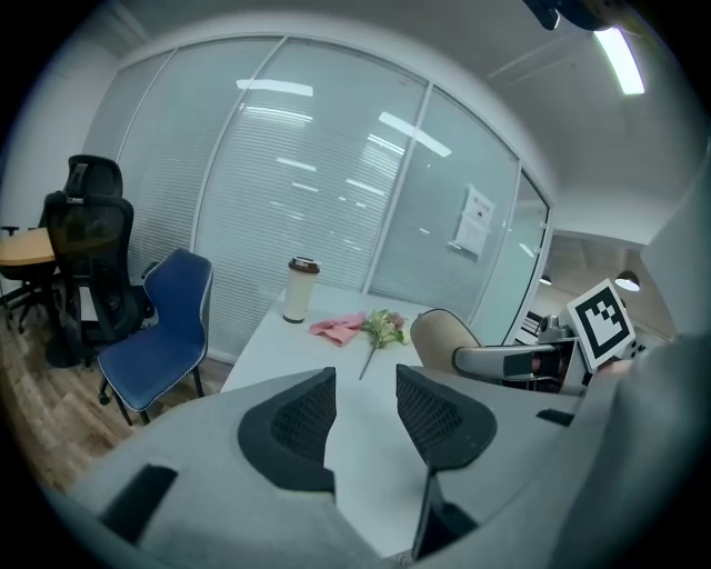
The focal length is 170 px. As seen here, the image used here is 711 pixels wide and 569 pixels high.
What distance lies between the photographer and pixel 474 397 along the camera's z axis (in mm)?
60

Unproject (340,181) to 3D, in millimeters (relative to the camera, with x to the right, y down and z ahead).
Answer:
(-105, -558, 821)

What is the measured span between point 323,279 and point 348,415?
773 millimetres

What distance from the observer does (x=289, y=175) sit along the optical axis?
75.2 cm

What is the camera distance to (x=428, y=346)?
0.200m

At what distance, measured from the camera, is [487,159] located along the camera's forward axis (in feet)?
3.142

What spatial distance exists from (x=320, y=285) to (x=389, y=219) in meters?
0.546

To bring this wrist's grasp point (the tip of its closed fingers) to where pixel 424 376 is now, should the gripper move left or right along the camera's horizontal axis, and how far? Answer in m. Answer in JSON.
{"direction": "right", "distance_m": 0.032}

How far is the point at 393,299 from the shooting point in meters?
1.095

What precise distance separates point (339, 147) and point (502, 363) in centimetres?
107.4

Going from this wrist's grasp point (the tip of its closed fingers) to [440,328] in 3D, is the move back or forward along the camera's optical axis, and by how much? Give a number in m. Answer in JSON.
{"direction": "forward", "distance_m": 0.085}

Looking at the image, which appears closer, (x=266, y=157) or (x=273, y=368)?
(x=273, y=368)

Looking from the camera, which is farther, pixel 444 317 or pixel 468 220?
pixel 468 220

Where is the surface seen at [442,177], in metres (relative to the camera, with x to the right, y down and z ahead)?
(0.549, -0.714, 0.936)

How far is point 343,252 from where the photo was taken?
0.934 meters

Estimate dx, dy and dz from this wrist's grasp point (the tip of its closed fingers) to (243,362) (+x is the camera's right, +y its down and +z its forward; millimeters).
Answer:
(-231, 98, 159)

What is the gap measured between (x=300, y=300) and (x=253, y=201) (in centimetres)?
68.9

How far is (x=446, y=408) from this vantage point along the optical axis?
6.3 cm

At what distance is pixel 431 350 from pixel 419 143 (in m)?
1.207

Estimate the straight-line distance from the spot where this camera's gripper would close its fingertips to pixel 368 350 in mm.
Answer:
368

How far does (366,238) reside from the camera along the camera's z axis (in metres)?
0.939

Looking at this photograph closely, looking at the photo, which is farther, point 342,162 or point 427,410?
point 342,162

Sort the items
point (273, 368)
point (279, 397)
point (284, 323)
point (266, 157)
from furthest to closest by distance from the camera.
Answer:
point (266, 157)
point (284, 323)
point (273, 368)
point (279, 397)

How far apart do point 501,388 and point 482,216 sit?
145.7 centimetres

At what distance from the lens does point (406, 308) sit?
3.199ft

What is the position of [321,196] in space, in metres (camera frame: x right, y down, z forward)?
(-0.204, -0.472, 0.821)

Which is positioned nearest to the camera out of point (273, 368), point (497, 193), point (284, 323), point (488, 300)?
point (273, 368)
